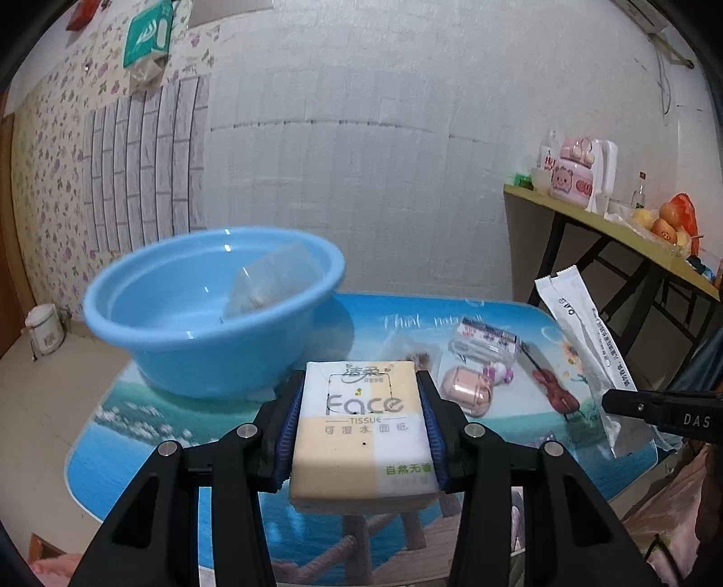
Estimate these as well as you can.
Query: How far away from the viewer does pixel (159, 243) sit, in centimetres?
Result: 27.4 cm
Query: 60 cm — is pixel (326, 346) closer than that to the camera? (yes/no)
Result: yes
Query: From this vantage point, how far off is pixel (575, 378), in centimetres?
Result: 26.1 cm
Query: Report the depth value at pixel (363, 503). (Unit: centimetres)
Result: 7.0 cm
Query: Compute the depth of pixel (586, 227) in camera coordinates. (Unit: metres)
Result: 0.631 m
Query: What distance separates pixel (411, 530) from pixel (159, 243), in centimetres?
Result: 38.4 cm
